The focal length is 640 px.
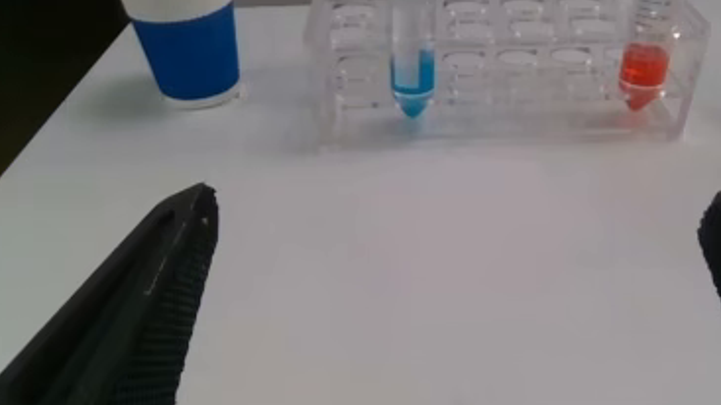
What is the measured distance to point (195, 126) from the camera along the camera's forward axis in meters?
0.453

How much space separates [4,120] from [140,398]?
7.454 feet

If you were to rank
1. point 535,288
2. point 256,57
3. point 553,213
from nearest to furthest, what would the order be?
point 535,288
point 553,213
point 256,57

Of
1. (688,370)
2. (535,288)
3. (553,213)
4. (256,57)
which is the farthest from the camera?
(256,57)

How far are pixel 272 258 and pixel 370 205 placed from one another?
0.067 m

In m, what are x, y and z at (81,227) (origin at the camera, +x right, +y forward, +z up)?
(-0.159, 0.374, -0.014)

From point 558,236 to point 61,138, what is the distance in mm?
339

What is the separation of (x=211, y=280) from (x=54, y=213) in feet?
0.400

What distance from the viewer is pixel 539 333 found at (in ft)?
0.939

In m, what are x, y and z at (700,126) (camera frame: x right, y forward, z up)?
(0.226, 0.410, 0.050)

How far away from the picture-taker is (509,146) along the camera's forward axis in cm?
40.6

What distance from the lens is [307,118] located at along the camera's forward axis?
450 millimetres

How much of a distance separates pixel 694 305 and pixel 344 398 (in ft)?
0.560

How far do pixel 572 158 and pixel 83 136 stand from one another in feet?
1.082

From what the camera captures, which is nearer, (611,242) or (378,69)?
(611,242)

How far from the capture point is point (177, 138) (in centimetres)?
44.3

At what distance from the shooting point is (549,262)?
1.054ft

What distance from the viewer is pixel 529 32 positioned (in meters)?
0.393

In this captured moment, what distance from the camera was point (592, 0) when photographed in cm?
41.2

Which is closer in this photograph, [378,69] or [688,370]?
[688,370]

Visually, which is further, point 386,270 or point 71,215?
point 71,215

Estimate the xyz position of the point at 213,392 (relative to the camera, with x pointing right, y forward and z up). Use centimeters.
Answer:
(-6.3, 27.5, -8.2)

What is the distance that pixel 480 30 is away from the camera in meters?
0.400
